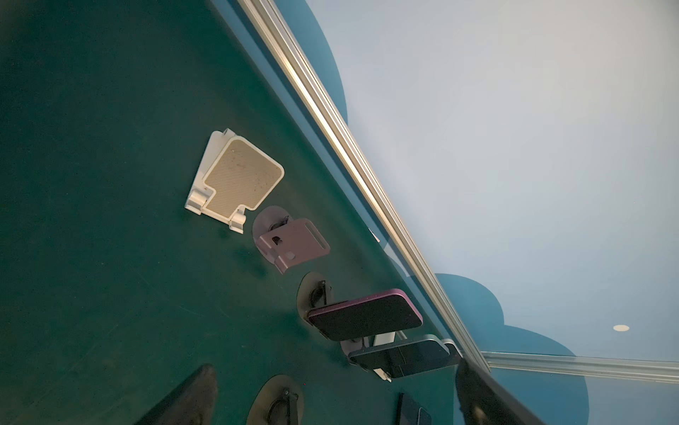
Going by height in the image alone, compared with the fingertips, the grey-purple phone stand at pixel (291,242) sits higher.
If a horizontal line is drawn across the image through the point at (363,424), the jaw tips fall above it.
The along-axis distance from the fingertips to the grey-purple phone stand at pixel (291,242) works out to 20.5 cm.
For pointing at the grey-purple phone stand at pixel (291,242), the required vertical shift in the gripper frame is down.
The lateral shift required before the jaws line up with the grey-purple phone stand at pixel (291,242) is 5.2 cm left.
